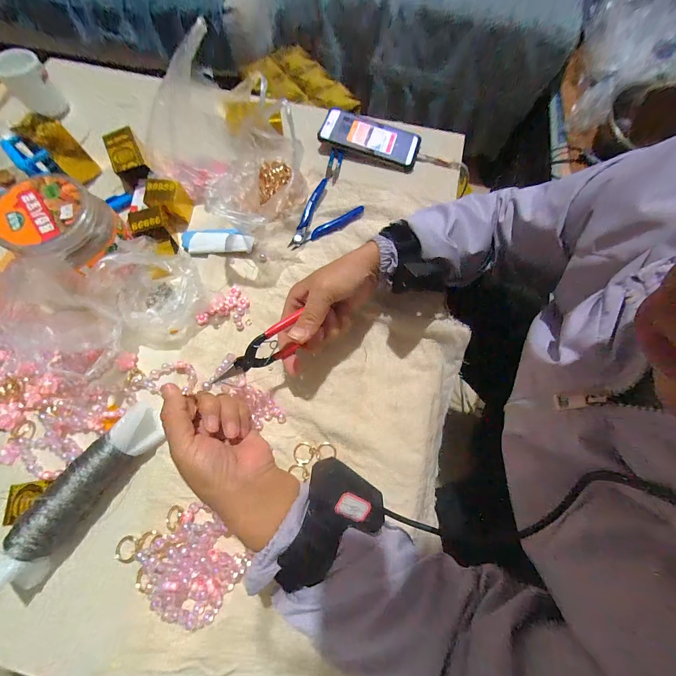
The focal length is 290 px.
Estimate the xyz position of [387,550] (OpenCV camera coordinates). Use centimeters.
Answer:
(4.3, 18.4, 24.9)

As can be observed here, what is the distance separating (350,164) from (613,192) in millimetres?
352

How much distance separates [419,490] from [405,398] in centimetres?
9.9

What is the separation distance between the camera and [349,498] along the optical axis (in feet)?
0.761

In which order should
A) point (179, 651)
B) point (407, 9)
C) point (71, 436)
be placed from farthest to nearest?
1. point (407, 9)
2. point (71, 436)
3. point (179, 651)

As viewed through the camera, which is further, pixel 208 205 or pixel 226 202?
pixel 226 202

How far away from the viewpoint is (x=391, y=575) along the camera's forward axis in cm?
23.5

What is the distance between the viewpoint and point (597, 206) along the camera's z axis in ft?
0.742

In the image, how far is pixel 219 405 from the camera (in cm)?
27.1

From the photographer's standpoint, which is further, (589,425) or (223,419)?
(223,419)

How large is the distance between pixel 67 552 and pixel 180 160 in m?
0.510

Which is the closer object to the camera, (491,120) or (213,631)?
(213,631)

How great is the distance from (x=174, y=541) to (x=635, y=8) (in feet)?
4.761

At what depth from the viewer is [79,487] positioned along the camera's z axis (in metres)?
0.274

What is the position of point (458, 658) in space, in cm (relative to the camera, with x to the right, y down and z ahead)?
(8.7, 23.0, 20.8)

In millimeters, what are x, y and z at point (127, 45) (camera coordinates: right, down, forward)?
(-608, -845, 835)

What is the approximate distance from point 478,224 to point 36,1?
1438 mm

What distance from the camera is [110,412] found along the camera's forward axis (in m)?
0.321

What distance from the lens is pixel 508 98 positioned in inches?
40.39

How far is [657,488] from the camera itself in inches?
5.57

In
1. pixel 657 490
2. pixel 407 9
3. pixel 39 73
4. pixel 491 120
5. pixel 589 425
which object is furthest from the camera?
pixel 491 120

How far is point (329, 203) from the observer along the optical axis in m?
0.437

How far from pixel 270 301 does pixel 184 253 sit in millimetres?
148
